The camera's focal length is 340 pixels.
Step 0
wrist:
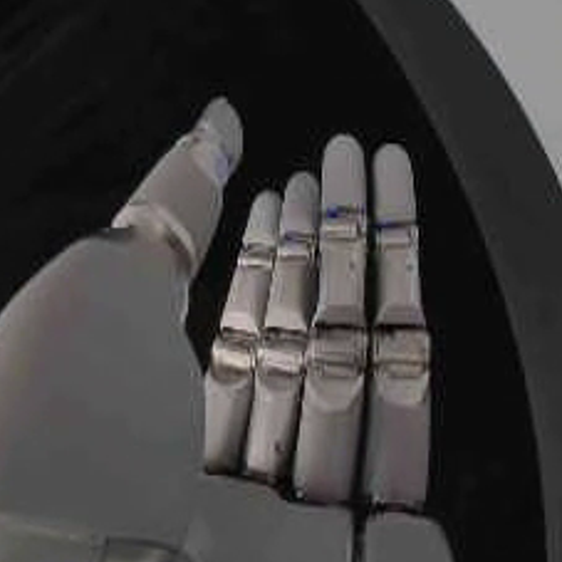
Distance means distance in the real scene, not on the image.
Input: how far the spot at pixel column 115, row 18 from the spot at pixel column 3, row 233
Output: 0.704m
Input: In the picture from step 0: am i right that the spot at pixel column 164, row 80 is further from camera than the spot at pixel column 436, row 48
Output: Yes
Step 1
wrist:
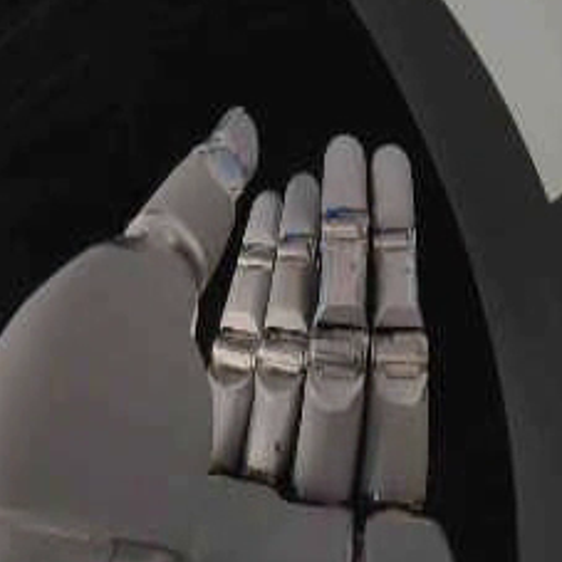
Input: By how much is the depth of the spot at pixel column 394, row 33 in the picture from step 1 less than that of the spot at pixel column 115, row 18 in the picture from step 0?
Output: 0.571m
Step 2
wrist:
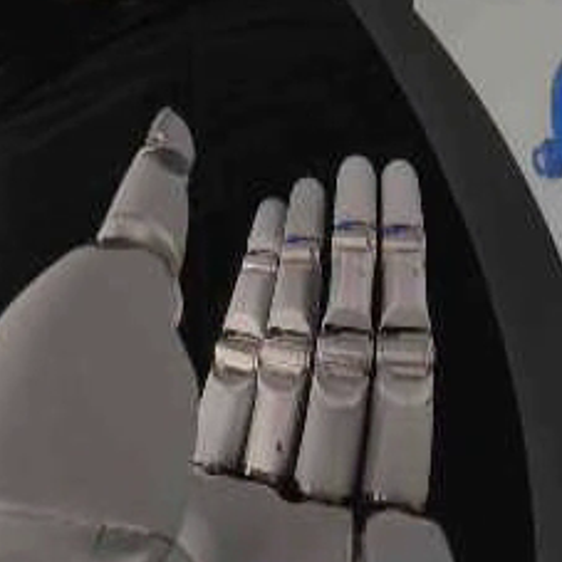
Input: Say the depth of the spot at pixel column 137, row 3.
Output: 1.178m
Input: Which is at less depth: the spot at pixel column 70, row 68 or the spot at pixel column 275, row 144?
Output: The spot at pixel column 275, row 144
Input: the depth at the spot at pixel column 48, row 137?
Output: 1.132m
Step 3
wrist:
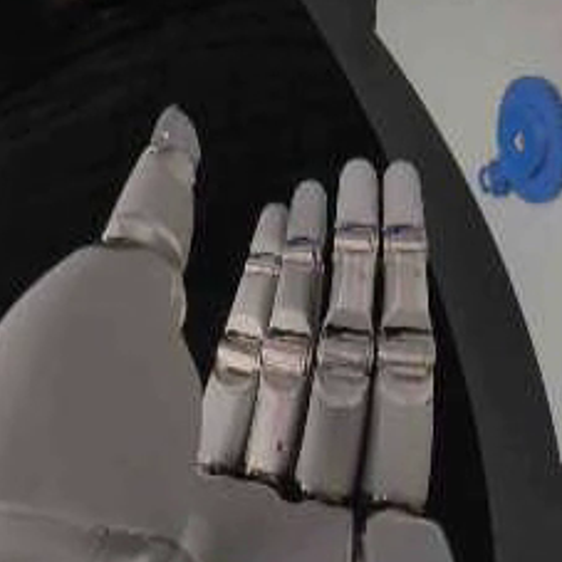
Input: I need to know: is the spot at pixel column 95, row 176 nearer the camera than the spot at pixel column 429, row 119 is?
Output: No
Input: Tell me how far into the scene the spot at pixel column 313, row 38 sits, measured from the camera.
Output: 1.139m
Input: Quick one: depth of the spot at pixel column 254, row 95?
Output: 1.048m
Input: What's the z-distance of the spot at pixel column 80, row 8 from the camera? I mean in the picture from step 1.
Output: 0.841m
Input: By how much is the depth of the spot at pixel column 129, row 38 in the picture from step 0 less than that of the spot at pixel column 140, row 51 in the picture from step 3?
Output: 0.310m
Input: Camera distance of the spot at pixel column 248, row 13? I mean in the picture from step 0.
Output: 0.849m
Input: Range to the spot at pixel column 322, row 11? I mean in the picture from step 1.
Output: 0.800m
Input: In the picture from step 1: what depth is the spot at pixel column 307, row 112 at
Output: 0.760m
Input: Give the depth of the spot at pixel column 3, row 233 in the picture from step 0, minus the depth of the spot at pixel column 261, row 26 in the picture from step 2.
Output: -0.314m
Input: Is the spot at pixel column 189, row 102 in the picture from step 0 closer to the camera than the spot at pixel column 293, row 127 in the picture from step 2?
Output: Yes
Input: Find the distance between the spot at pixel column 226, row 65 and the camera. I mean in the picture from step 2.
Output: 1.085m
